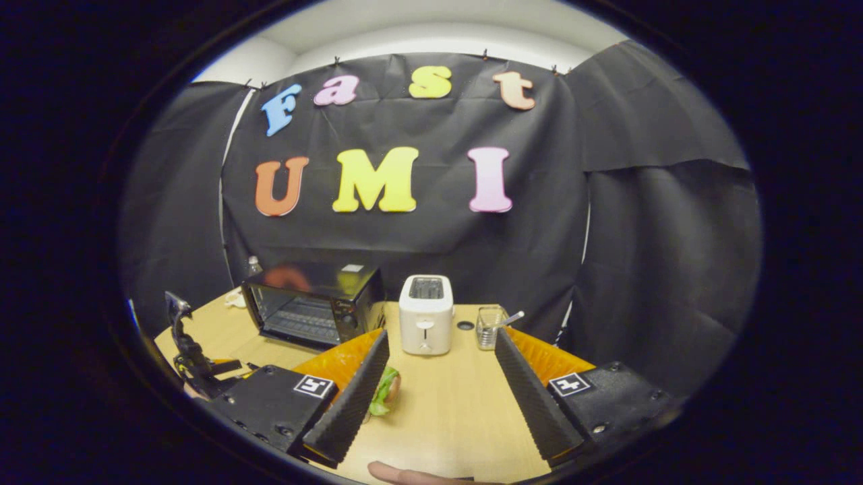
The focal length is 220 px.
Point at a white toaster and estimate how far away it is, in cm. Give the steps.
Location: (427, 310)
Edge pixels: (399, 314), (454, 314)
Size in pixels = 454 − 399 = 55 px
Actual size ≈ 13.0 cm
Distance from the camera = focal length × actual size / size in pixels = 220 × 13.0 / 55 = 52.0 cm
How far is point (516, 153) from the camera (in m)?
0.76
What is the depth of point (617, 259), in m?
0.57
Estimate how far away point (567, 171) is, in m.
0.76
